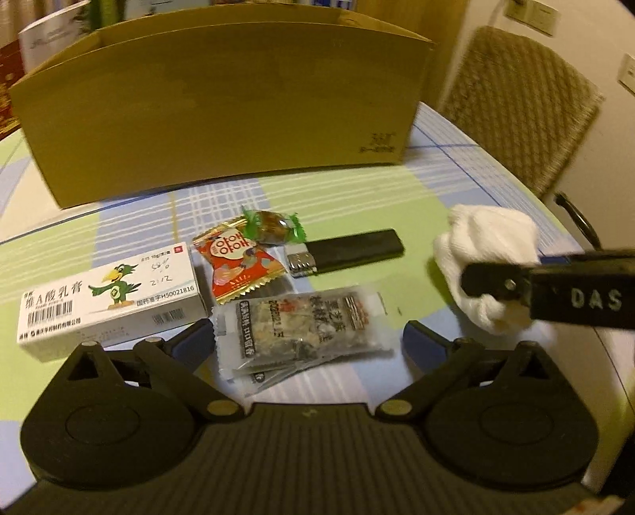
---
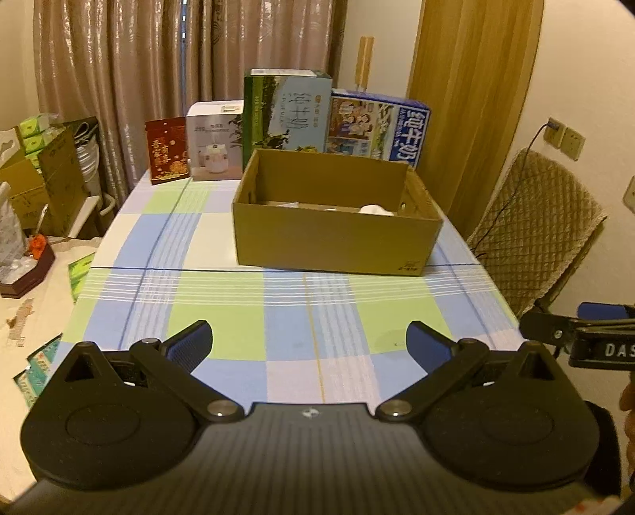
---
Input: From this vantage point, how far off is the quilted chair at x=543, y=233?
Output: The quilted chair at x=543, y=233 sits about 73.9 cm away.
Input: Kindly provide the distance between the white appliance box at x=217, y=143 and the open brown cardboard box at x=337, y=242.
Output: It's about 40.6 cm.
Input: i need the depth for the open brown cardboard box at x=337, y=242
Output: Looks like 47.1 cm.
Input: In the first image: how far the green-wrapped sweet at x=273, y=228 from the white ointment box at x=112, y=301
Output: They're about 11.0 cm apart.
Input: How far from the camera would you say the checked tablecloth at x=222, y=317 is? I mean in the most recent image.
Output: Maybe 42.5 cm.
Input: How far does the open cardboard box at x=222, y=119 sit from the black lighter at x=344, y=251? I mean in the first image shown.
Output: Just about 12.9 cm.
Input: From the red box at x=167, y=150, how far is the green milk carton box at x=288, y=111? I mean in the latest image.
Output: About 31.3 cm apart.
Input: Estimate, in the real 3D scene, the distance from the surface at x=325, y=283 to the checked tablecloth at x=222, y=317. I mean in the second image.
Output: Around 18.0 cm.
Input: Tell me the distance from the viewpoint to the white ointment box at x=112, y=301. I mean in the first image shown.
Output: It's about 13.0 cm away.
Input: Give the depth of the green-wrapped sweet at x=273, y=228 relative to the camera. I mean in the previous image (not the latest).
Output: Close to 19.0 cm.
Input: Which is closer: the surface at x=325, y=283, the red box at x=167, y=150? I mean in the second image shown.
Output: Pretty sure it's the surface at x=325, y=283.
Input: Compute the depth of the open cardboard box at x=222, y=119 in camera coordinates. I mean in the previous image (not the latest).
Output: Estimated at 19.2 cm.
